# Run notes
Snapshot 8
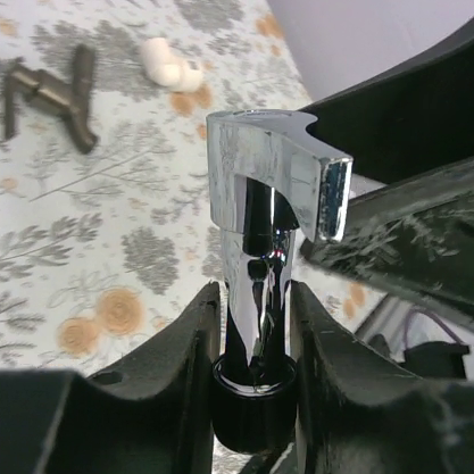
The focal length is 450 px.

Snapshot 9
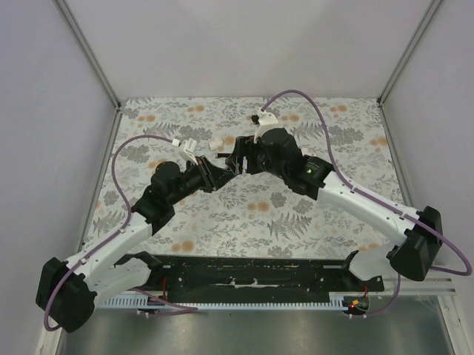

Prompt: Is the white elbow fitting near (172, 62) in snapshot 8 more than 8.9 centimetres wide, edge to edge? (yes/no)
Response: no

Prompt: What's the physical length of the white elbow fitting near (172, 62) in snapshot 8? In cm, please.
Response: 7.4

